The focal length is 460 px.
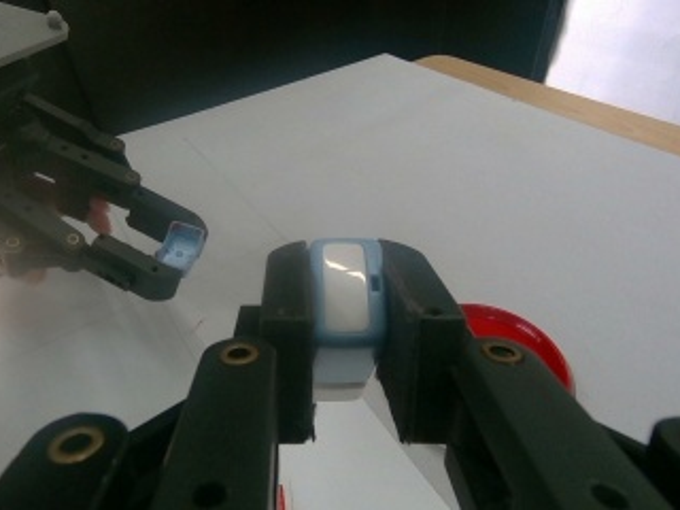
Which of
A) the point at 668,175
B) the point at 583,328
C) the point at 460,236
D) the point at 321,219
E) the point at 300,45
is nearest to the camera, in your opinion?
the point at 583,328

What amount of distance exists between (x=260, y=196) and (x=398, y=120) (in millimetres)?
171

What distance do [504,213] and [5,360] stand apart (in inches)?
12.90

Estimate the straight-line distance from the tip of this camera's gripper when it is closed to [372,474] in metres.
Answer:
0.121

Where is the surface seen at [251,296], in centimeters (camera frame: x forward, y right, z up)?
(27.7, -5.4, -2.5)

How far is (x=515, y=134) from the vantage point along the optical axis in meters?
0.418

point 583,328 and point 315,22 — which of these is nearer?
point 583,328

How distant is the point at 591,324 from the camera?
256 millimetres

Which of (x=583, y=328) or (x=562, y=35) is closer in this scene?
(x=583, y=328)

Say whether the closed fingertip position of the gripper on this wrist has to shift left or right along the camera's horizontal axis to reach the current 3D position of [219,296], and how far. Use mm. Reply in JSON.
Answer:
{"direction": "left", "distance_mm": 73}

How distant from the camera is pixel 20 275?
0.594 feet

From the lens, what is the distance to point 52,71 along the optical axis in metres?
0.924

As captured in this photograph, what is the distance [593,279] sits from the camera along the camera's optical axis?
0.281 metres

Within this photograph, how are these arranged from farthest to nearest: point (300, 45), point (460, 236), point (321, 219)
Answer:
point (300, 45) → point (321, 219) → point (460, 236)

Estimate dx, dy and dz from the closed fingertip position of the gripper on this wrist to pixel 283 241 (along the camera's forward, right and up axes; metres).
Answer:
(0.205, -0.038, 0.016)

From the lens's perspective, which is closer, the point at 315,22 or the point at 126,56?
the point at 126,56

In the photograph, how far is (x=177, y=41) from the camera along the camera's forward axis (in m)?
1.018

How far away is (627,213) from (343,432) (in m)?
0.250

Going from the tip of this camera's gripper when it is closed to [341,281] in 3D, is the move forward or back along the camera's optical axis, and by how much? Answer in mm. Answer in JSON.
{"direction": "back", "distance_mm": 32}

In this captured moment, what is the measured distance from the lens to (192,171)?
39.2 centimetres

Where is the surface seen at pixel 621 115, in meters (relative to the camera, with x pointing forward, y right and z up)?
(0.477, 0.276, 0.137)

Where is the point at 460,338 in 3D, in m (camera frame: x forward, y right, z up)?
(0.068, 0.017, -0.012)

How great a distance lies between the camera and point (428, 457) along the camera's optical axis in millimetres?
202

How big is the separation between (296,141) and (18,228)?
0.278m

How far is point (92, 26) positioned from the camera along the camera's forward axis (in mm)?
921

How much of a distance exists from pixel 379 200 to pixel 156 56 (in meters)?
0.898

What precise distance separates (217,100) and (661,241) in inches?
41.26
